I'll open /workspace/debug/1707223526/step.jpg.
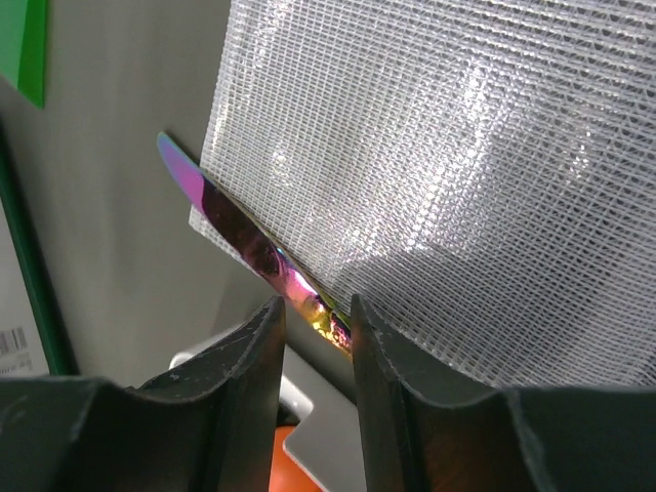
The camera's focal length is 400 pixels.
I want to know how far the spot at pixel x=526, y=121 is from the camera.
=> 10.6 centimeters
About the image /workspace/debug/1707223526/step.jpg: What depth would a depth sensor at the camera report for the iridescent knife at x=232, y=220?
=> 17.4 centimeters
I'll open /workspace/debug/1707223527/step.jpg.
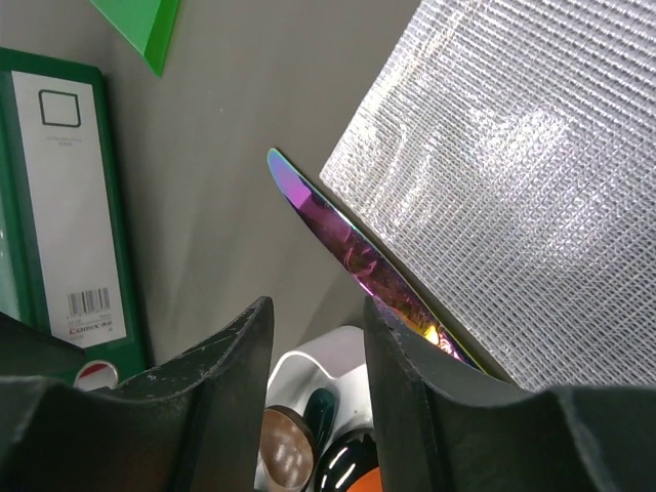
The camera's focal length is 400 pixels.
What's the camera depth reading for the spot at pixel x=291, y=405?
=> 20.2 centimeters
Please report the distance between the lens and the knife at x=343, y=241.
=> 18.7 centimeters
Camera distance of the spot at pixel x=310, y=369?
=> 19.2 centimeters
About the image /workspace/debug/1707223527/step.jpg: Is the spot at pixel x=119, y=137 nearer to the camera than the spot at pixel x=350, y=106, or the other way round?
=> the spot at pixel x=350, y=106
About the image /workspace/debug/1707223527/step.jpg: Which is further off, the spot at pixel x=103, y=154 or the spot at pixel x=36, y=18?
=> the spot at pixel x=36, y=18
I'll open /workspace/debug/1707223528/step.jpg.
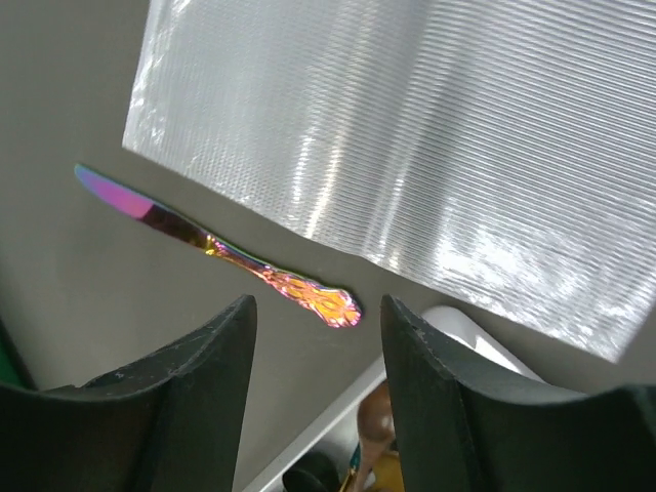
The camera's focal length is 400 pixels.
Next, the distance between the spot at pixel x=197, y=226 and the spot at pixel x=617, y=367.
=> 26.1 centimeters
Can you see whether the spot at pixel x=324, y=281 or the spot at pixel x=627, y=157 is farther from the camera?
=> the spot at pixel x=324, y=281
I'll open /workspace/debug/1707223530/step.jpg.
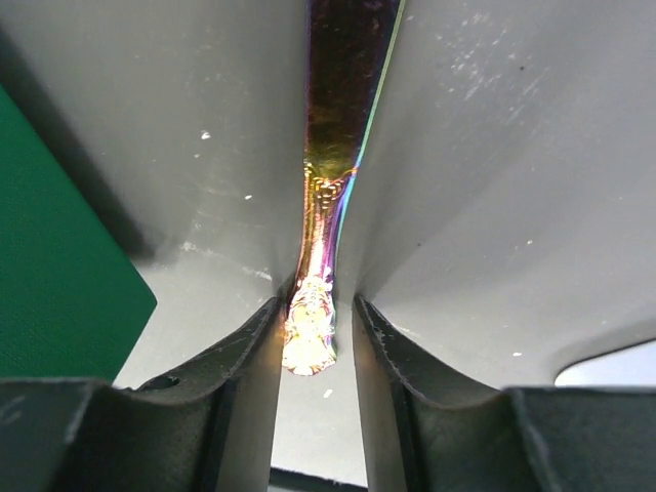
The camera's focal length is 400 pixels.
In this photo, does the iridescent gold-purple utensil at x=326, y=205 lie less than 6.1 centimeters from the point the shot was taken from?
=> no
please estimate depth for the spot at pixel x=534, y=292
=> 13.9 centimeters
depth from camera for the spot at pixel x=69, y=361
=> 9.6 centimeters
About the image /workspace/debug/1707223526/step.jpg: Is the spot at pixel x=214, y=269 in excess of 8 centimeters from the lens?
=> yes
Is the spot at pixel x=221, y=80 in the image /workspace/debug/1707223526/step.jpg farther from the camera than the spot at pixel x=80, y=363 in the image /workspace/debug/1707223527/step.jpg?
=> no
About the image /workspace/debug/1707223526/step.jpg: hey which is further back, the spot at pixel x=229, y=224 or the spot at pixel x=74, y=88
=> the spot at pixel x=74, y=88
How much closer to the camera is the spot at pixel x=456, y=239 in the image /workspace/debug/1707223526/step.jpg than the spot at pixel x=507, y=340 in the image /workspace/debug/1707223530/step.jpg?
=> 3.6 centimeters
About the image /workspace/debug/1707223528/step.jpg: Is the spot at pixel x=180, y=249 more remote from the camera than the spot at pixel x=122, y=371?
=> yes
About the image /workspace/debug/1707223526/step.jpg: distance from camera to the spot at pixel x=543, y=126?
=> 10.4 centimeters
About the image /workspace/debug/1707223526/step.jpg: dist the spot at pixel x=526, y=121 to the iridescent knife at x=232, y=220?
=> 11.8 centimeters
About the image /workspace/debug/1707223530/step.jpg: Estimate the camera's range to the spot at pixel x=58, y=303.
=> 9.4 centimeters
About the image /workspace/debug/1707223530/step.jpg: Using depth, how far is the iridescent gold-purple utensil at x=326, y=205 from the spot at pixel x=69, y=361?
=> 7.5 centimeters
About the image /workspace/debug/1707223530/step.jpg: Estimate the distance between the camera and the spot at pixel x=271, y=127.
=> 9.9 centimeters
